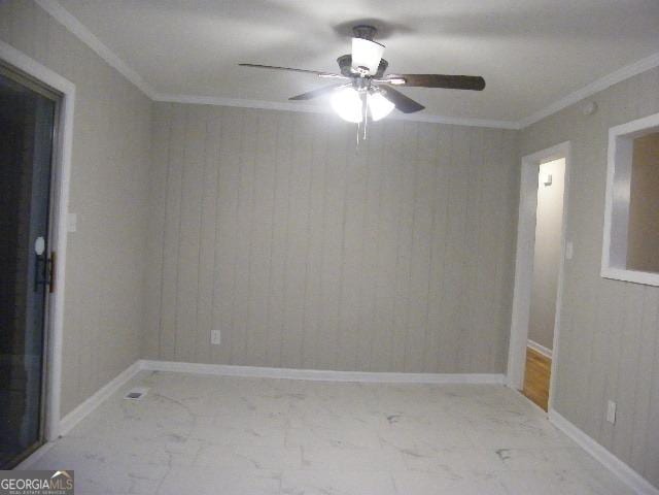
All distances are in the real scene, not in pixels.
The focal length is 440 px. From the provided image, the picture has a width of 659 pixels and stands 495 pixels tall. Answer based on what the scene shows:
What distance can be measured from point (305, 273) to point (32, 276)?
2.05m

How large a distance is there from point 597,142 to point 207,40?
8.44 ft

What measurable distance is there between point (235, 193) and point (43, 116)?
1.63m

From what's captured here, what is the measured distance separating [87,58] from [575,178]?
11.0 ft

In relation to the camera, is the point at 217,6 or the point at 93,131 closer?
the point at 217,6

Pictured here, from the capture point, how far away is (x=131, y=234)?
350cm

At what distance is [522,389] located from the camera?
388 centimetres

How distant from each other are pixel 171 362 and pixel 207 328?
438mm

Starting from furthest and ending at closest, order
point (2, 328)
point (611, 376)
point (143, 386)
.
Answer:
point (143, 386) > point (611, 376) > point (2, 328)

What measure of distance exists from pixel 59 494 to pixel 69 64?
2240mm

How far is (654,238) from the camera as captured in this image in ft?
11.0

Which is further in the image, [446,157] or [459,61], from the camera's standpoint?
[446,157]

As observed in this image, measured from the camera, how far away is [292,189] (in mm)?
3842

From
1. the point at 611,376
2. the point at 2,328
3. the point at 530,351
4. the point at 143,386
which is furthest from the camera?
the point at 530,351

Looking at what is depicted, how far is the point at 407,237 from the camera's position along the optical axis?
12.8 feet

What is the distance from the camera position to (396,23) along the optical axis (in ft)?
7.38

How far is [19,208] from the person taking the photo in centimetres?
222

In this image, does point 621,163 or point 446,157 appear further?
point 446,157

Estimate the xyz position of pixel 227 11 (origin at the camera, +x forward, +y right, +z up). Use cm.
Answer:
(222, -52, 119)

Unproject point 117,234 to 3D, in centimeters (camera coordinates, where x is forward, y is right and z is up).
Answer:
(325, -157, 10)

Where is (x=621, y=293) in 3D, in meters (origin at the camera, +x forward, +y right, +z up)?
(2.61, 1.74, -0.27)

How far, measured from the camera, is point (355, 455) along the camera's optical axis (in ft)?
8.44

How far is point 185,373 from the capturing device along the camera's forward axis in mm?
3812
